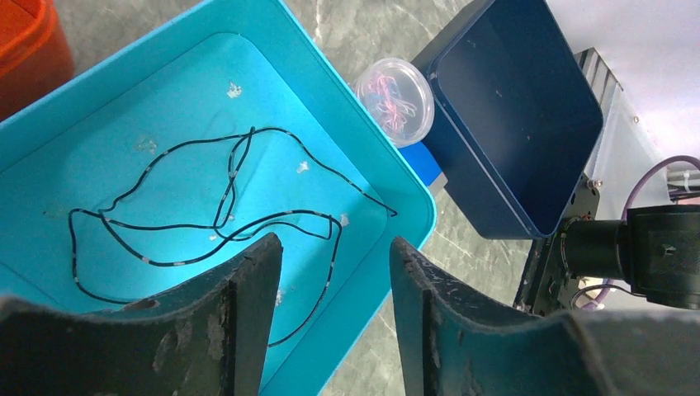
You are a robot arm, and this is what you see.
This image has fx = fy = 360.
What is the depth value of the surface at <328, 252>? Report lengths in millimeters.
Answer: 257mm
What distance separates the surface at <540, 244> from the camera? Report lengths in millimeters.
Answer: 391mm
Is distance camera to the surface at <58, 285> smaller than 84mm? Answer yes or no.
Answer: No
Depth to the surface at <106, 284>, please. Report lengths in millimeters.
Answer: 188mm
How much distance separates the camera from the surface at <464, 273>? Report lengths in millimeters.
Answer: 329mm
